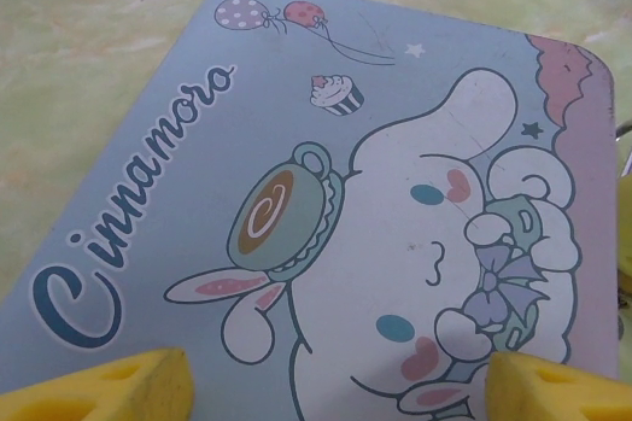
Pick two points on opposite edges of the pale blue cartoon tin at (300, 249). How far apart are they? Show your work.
True size ≈ 12.4 cm
Edges: (71, 201), (616, 317)
Apparent size = √((616 - 71)² + (317 - 201)²) = 557 px
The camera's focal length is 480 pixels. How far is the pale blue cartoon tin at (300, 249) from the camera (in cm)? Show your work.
Distance from the camera = focal length × true size / apparent size = 480 × 12.4 / 557 = 10.7 cm
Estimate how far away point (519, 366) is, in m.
0.08
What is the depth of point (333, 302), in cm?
10.1
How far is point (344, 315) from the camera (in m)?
0.10
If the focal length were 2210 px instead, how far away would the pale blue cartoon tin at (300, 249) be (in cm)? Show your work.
Distance from the camera = focal length × true size / apparent size = 2210 × 12.4 / 557 = 49.2 cm
